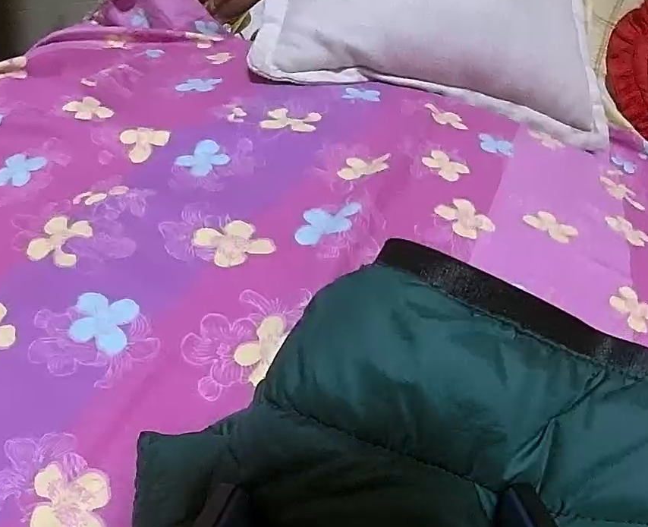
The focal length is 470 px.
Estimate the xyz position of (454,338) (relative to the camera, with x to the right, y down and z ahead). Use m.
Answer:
(0.033, 0.019, 0.115)

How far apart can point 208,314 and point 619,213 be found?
34.0 cm

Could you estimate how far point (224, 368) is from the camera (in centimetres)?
19.3

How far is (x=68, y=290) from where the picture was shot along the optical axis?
0.219 metres

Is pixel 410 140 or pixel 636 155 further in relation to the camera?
pixel 636 155

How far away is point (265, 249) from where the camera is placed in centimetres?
24.9

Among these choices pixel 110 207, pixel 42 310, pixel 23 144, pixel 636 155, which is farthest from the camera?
pixel 636 155

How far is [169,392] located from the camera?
0.597 ft

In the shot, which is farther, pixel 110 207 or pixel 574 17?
pixel 574 17

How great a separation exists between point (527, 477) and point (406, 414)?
3.7 cm

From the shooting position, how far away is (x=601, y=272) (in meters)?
0.277

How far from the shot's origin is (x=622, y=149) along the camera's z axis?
54.8cm

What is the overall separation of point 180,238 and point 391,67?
0.302m

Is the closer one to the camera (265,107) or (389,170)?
(389,170)

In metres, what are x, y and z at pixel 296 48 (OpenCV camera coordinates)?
(-0.032, -0.215, 0.429)

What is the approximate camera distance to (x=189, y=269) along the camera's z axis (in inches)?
9.26

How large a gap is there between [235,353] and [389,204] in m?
0.141

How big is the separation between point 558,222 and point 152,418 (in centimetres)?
29.2

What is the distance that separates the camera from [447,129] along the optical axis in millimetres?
393

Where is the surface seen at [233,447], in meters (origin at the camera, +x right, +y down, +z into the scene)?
(-0.025, 0.048, 0.115)

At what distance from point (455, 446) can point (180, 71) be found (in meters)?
0.452

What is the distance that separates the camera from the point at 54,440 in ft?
0.525

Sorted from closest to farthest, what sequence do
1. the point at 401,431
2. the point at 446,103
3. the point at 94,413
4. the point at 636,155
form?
the point at 401,431, the point at 94,413, the point at 446,103, the point at 636,155
